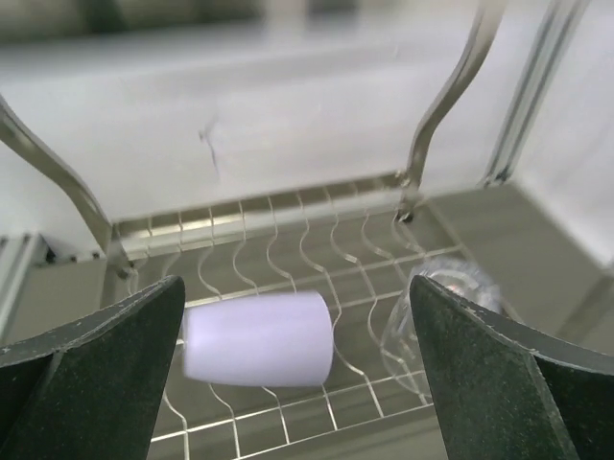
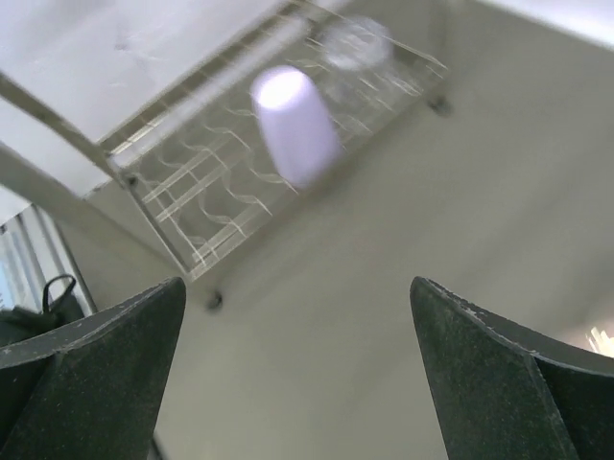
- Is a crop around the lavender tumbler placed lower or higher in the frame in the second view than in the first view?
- Higher.
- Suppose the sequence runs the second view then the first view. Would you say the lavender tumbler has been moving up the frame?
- No.
